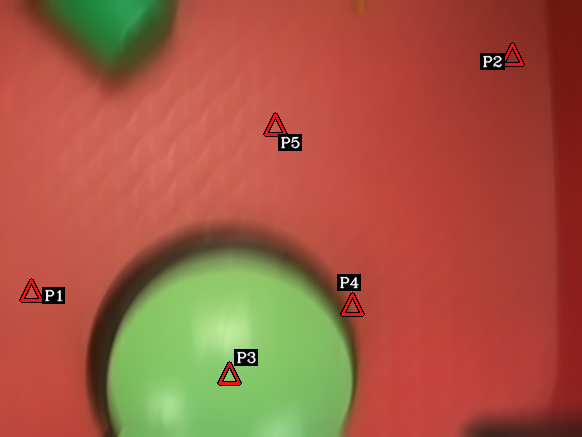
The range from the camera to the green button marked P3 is 16.5 centimeters.
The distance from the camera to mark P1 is 18.7 centimeters.
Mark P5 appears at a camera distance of 21.0 centimeters.
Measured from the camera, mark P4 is 21.0 centimeters away.
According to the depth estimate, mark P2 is 23.3 centimeters from the camera.
